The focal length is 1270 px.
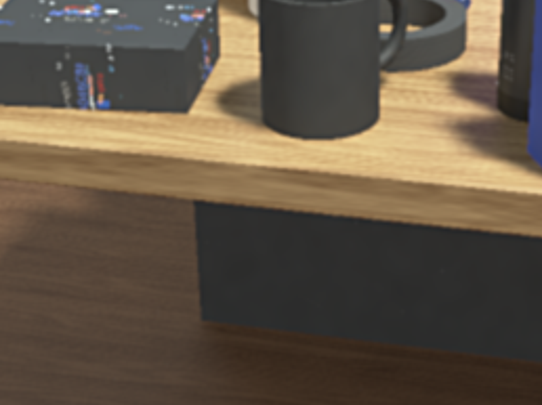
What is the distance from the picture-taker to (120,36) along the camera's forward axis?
0.786 meters

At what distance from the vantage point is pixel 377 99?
761 millimetres

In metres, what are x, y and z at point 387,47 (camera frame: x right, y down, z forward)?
(0.073, -0.098, 0.797)

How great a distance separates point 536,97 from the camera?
0.700 meters

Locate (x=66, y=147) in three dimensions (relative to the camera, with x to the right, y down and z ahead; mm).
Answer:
(-119, -32, 760)

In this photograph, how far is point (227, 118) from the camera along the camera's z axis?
2.564ft

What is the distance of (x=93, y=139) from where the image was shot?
0.762 meters

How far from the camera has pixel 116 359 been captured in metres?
1.660

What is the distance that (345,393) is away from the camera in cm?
157.5

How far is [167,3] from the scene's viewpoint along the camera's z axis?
838mm

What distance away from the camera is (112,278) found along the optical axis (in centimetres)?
183.3
